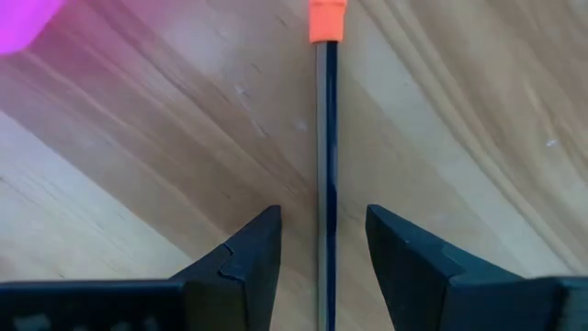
To decrease the gap between the orange cap located at <322, 17> and the pink lid located at <25, 14> by moving only the orange cap located at <322, 17>, do I sweep it left or right in the image? -> left
Using pixel coordinates with the origin at the top-left corner, does the pink lid located at <25, 14> have a larger x value than the orange cap located at <322, 17>? -> no
